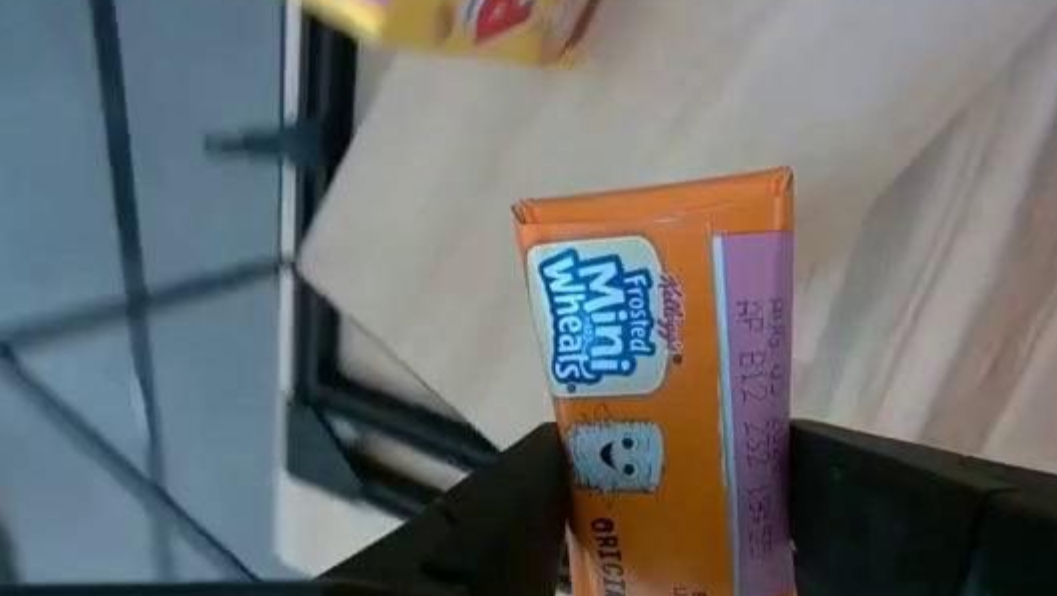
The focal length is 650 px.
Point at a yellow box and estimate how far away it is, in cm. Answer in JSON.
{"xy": [510, 17], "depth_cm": 19.7}
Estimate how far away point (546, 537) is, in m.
0.087
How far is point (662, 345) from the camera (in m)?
0.091
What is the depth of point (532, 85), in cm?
27.1
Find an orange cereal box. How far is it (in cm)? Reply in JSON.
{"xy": [660, 261], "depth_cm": 8.9}
